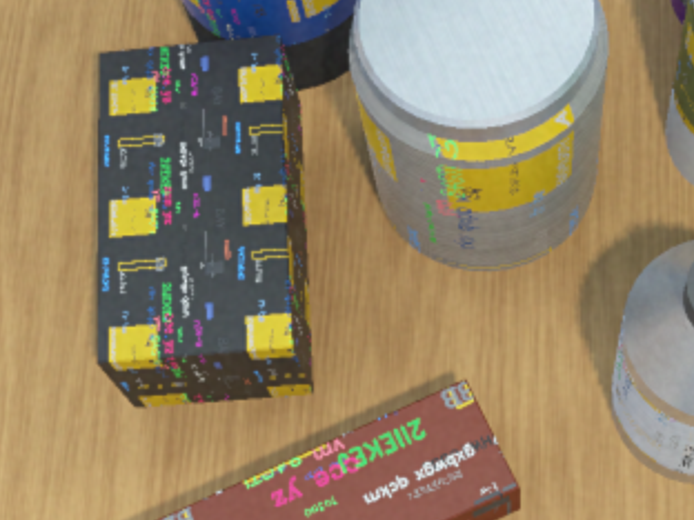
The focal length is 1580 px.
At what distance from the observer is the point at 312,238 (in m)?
0.65

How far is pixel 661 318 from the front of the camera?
513 millimetres

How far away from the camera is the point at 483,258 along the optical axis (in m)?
0.62

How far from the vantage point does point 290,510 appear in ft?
1.88

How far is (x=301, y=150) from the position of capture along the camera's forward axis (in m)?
0.66

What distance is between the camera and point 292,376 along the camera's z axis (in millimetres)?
602

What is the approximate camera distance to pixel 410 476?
0.57 meters

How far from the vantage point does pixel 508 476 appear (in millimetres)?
568

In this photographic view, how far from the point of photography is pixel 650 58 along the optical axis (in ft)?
2.18
